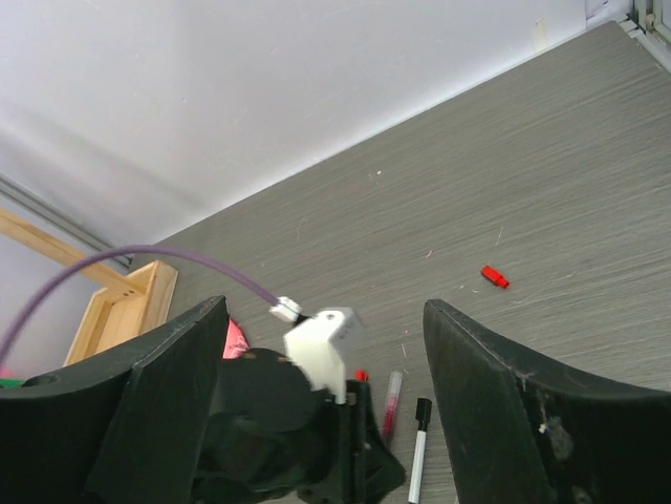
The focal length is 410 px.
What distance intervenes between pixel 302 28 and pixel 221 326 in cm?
63.7

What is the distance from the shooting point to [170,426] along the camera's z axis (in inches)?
3.87

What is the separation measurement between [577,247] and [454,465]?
417 mm

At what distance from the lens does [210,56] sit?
68.5cm

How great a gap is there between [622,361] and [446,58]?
53.2cm

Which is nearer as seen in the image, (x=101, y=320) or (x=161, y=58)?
(x=161, y=58)

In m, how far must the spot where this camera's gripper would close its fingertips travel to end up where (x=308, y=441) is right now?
0.17

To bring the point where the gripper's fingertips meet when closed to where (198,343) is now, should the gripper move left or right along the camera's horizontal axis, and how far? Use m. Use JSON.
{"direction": "left", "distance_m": 0.036}

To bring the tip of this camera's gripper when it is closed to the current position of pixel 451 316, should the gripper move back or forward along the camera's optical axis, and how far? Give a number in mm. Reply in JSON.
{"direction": "back", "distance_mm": 29}

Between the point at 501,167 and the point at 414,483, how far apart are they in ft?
1.35

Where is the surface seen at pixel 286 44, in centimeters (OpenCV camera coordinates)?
(-7.1, -34.6, 66.9)

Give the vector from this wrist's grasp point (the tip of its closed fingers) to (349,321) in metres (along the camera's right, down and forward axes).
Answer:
(0.018, 0.035, 0.184)

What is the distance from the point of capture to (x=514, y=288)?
0.46 meters

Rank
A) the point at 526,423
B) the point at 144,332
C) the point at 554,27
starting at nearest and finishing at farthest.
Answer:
the point at 526,423 → the point at 554,27 → the point at 144,332

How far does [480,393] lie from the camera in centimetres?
9.3

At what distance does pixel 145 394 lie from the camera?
8.5 centimetres

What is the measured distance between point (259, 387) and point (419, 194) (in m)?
0.46

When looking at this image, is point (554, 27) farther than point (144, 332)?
No

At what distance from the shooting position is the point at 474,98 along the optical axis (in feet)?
2.22

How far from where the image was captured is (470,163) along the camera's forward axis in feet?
1.98

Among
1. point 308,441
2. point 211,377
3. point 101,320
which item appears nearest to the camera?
point 211,377

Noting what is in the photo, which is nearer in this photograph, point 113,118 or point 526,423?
point 526,423

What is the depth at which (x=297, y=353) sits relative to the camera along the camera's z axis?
0.32m

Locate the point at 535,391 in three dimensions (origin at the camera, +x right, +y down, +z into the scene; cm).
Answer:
(3.5, 2.3, 6.9)

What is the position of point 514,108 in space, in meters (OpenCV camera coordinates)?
(0.277, -0.222, 0.615)

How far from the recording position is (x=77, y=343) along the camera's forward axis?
0.88 m

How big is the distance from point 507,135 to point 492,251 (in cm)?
19.8
